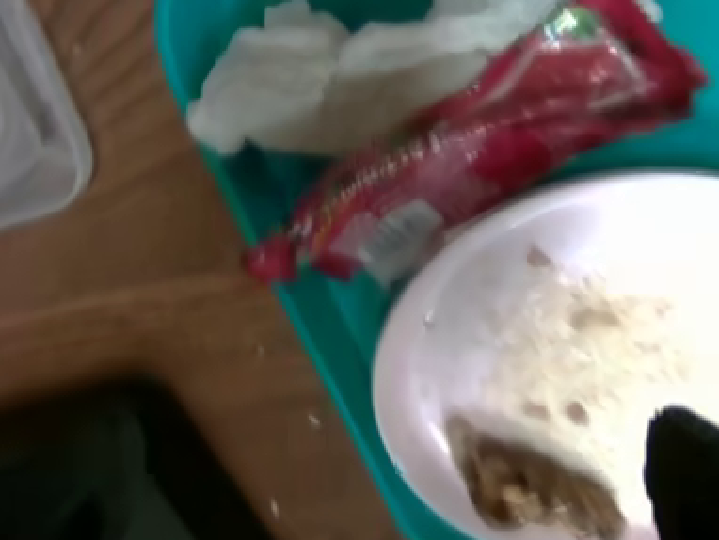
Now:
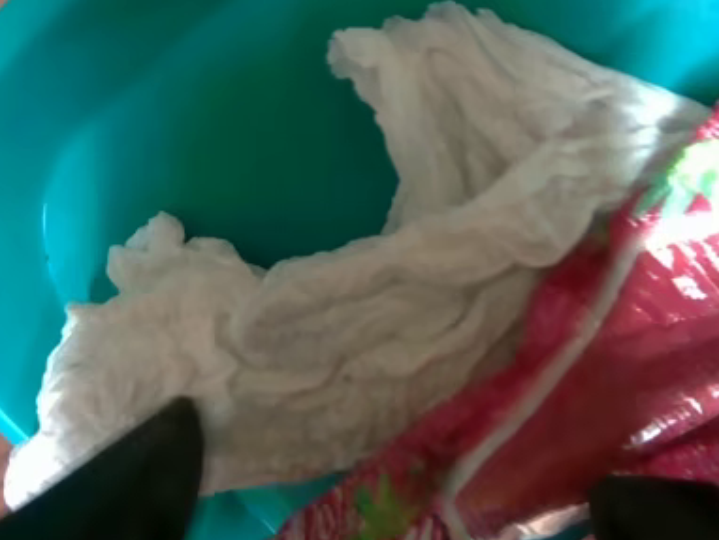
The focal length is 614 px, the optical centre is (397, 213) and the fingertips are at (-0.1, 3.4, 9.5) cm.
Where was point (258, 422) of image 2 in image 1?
[331, 115]
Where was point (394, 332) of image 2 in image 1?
[413, 74]
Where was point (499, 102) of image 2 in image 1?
out of view
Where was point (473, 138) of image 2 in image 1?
out of view
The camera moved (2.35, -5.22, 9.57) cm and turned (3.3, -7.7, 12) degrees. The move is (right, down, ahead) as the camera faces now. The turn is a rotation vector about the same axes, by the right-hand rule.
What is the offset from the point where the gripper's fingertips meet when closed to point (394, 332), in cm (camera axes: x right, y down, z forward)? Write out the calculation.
Match in image 1: (413, 74)
Lens distortion: small
Corrected for the turn = (413, 74) rotated by (-3.3, 7.7, -12) degrees = (469, 101)
Disparity in y = 101 - 332 = -231 px
Pixels from centre = 101 - 213 = -112 px
Depth = (focal length · move down - pixels from centre · move ahead) / disparity = (614 · (-5.22) - (-112) · 9.57) / (-231) = (-3205.08 - (-1071.84)) / (-231) = -2133.24 / (-231) = 9.2 cm
Right of the camera = (x - centre x) · depth / focal length = (394 - 397) · 9.2 / 614 = 0.0 cm
Down from the camera = (y - centre y) · depth / focal length = (332 - 213) · 9.2 / 614 = 1.8 cm
Offset = (right, down, depth) - fingertips = (0.0, 1.8, 9.2) - (-0.1, 3.4, 9.5) = (0.1, -1.6, -0.3) cm
If I closed now, would that point be between the fingertips? maybe
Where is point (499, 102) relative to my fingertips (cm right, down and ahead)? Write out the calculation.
Match in image 1: out of view, so can't triangulate
Depth ≈ 8.3 cm
Right of the camera = (x - centre x) · depth / focal length = (499 - 397) · 8.3 / 614 = 1.4 cm
Down from the camera = (y - centre y) · depth / focal length = (102 - 213) · 8.3 / 614 = -1.5 cm
Offset = (right, down, depth) - fingertips = (1.4, -1.5, 8.3) - (-0.1, 3.4, 9.5) = (1.5, -4.9, -1.2) cm
If I closed now, would that point be between the fingertips? no
